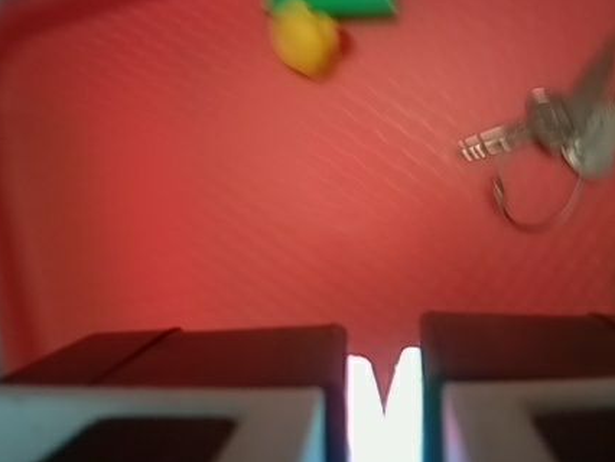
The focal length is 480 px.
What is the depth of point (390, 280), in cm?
23.3
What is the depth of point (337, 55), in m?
0.24
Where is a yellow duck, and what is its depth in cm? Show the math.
Pixel: (306, 35)
Endpoints: (271, 17), (334, 58)
Size in the image = sqrt((334 - 271)^2 + (58 - 17)^2) = 75 px
Actual size ≈ 3.5 cm
Distance = focal length * actual size / size in the image = 480 * 3.5 / 75 = 22.4 cm
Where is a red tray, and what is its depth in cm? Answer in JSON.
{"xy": [159, 178], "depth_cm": 24.7}
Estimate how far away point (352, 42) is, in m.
0.24
